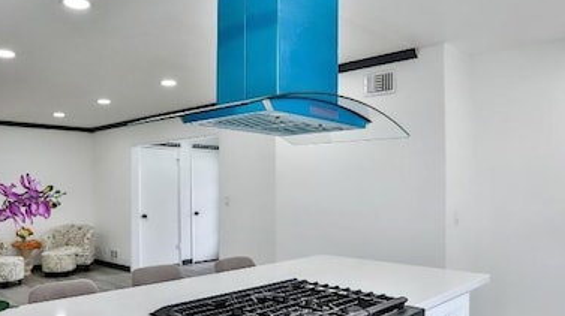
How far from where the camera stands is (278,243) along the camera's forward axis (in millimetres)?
4763

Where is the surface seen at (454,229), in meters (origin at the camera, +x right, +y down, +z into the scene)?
(1.34, 0.57, 3.74)

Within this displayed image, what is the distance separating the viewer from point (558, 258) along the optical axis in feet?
11.9

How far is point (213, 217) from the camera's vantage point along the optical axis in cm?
851

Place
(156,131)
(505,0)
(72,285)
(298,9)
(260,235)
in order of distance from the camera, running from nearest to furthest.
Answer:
(298,9), (72,285), (505,0), (260,235), (156,131)

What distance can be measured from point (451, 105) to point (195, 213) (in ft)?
17.7

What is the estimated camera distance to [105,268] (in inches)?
303

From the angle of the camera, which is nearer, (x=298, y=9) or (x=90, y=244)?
(x=298, y=9)

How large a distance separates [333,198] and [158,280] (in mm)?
2046

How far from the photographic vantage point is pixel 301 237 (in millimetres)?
4546

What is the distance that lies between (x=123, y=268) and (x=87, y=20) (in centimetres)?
533

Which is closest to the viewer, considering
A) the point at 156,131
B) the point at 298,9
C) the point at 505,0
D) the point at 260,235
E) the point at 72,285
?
the point at 298,9

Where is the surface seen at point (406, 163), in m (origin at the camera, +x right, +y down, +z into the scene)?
(0.99, 0.06, 3.87)

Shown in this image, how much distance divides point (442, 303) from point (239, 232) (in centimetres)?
349

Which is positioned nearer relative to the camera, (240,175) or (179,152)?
(240,175)

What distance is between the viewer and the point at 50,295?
2058 mm

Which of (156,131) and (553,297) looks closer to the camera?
(553,297)

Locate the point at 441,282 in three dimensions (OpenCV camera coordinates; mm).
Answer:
(790, 625, 2368)

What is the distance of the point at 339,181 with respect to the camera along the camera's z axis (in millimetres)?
4281

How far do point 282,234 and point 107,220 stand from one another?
4.34 m

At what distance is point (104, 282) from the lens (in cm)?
656

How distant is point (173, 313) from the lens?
1647 mm

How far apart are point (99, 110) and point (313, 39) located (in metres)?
5.17
